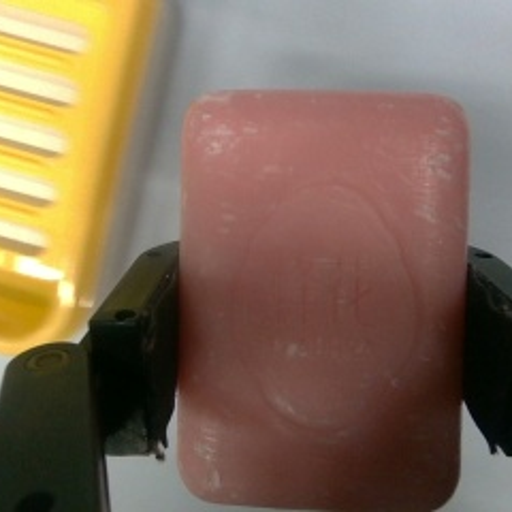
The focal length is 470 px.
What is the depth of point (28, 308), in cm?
15.1
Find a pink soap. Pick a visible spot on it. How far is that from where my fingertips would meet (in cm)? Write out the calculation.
Where the fingertips would meet: pixel (302, 282), depth ≈ 11.2 cm
Pink soap: pixel (323, 291), depth ≈ 7.1 cm
Forward = object depth - fingertip depth = 7.1 - 11.2 = -4.1 cm
Right of the fingertips ≈ 0.0 cm
Down from the fingertips ≈ -0.1 cm
Straight-line distance = √(forward² + right² + down²) = √((-4.1)² + 0.0² + (-0.1)²) = 4.1 cm
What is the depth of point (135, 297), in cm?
7.1
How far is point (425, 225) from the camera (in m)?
0.070
